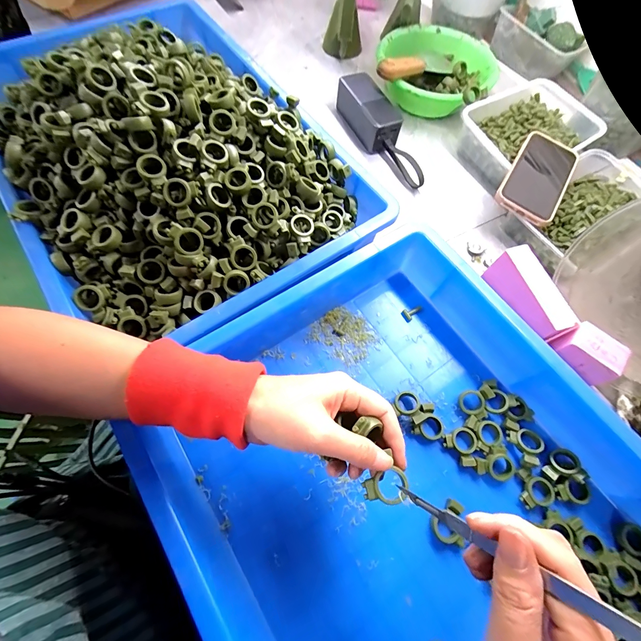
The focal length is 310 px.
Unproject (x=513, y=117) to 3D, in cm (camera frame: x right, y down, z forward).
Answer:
(32.4, -34.1, 52.4)

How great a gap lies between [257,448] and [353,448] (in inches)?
5.70

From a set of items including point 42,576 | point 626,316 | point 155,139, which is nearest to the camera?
point 42,576

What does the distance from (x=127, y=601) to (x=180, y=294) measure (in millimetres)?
277

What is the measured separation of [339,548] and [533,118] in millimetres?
670

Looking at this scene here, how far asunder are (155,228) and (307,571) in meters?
0.35

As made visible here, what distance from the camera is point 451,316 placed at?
0.39 m

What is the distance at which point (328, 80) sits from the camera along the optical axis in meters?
0.60

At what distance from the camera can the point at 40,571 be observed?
0.25 meters

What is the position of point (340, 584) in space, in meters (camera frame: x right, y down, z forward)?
(0.018, 0.238, 0.280)

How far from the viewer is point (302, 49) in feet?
2.01

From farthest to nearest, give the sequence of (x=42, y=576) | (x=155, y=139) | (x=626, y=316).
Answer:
(x=626, y=316) → (x=155, y=139) → (x=42, y=576)

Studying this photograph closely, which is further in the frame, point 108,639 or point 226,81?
point 226,81

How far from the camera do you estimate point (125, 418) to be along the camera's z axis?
25.4 cm

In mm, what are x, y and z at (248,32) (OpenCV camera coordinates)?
(-139, -558, 603)

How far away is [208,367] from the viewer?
0.754ft

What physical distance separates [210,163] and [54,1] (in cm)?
66.7

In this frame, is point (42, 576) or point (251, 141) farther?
point (251, 141)

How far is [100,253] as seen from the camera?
0.33m

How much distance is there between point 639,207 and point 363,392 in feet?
1.08

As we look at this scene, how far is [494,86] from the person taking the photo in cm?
51.7

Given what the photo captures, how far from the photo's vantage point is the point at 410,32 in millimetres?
552
